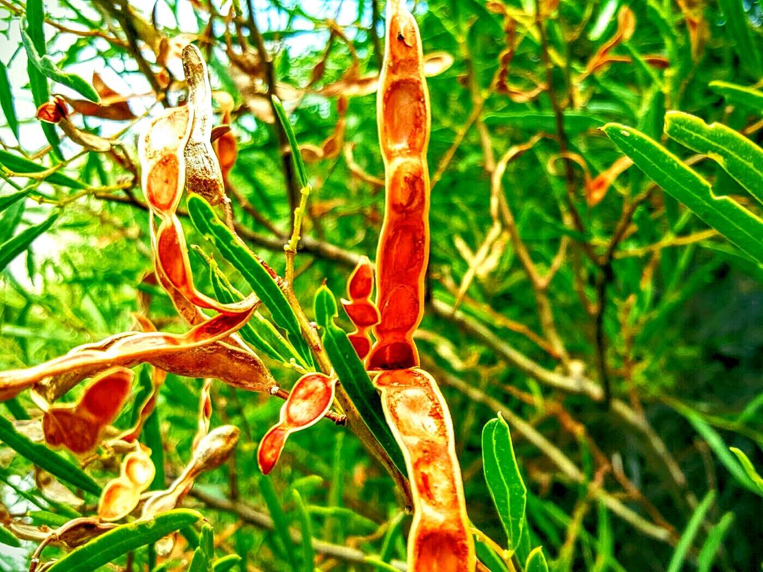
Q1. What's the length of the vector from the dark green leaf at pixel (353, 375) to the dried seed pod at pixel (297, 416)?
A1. 1.4 cm

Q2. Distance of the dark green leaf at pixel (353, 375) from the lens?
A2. 18.7 cm

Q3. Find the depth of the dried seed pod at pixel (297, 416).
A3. 18.2 cm

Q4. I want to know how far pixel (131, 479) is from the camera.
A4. 22.6 cm

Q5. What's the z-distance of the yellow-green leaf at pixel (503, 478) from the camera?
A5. 20.4 cm

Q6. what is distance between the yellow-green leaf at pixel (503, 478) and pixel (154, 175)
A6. 9.3 cm

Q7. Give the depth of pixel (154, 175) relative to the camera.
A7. 18.3 cm

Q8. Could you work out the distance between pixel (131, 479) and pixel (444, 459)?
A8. 9.0 cm

